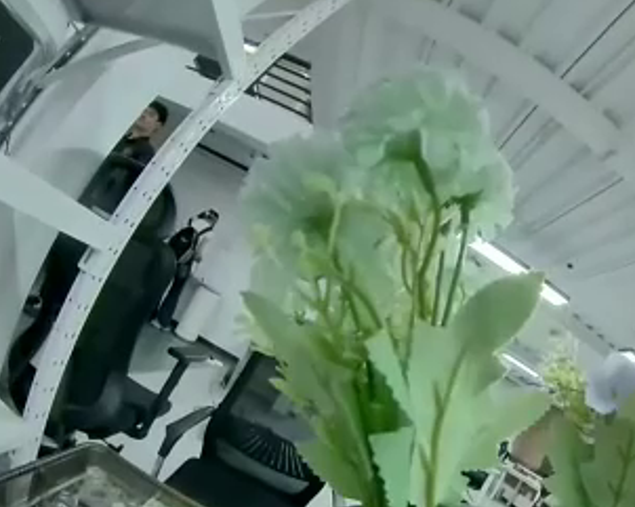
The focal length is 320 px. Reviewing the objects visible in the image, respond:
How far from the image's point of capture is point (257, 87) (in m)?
4.097

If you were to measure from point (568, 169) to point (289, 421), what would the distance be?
2352mm

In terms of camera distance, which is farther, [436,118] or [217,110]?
[217,110]

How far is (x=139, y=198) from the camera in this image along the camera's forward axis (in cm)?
62.1

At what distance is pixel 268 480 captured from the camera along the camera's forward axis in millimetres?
988

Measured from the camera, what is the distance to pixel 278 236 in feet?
0.351

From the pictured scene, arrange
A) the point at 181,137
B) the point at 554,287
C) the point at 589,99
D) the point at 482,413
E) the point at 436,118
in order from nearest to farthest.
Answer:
the point at 482,413, the point at 436,118, the point at 181,137, the point at 589,99, the point at 554,287

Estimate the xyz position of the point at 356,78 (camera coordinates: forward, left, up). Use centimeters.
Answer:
(246.1, -25.3, 136.2)

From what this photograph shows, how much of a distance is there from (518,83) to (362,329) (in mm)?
1992

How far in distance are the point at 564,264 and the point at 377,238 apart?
10.950 ft

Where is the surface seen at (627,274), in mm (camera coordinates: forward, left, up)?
(1991, -2630, 16)

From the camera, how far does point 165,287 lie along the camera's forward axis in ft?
2.973

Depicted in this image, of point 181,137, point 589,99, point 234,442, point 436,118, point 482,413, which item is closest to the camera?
point 482,413

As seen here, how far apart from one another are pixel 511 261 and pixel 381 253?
2819 millimetres

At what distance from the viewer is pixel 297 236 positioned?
104 mm

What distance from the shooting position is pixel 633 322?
2268mm

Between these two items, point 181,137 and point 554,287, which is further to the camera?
point 554,287

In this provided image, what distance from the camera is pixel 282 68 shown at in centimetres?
414.7

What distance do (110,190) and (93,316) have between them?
35.3 cm

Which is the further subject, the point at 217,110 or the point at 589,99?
the point at 589,99

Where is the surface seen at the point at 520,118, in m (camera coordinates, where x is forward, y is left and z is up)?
(1.843, -1.245, 0.959)

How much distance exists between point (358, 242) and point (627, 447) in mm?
169

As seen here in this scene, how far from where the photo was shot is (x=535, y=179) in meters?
2.125
